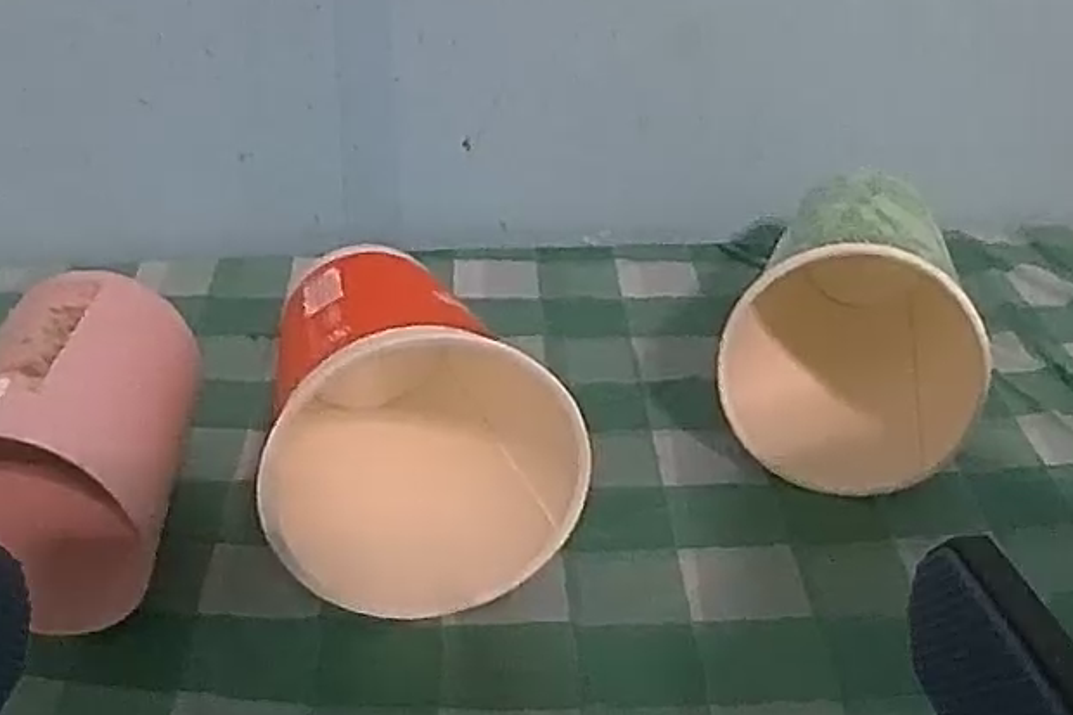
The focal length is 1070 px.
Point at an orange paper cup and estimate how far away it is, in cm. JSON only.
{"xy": [426, 466], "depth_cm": 30.0}
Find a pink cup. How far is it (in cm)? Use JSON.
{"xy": [51, 450], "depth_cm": 24.6}
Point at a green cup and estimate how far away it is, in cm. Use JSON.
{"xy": [859, 348], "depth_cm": 32.1}
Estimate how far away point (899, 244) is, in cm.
30.3
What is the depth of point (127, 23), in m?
0.426
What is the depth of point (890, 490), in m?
0.314
